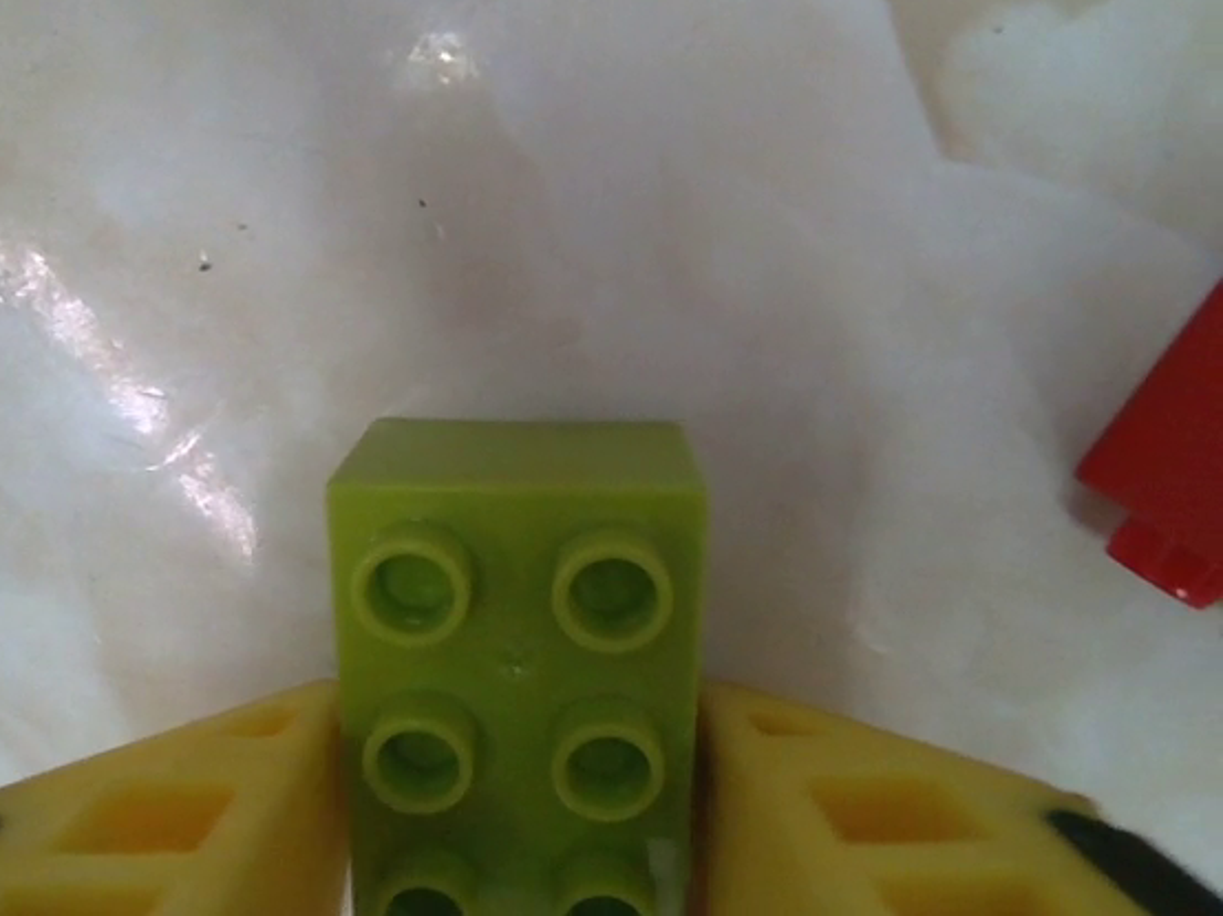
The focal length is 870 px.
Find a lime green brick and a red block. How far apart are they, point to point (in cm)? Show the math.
Lime green brick: at (519, 568), depth ≈ 7.4 cm
Red block: at (1157, 462), depth ≈ 7.8 cm
Offset across the image ≈ 5.8 cm
Depth offset = 7.8 - 7.4 = 0.4 cm
Total distance = √(offset across the image² + depth offset²) = √(5.8² + 0.4²) = 5.8 cm
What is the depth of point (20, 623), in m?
0.098
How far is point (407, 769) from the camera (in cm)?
7.8
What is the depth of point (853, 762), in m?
0.071
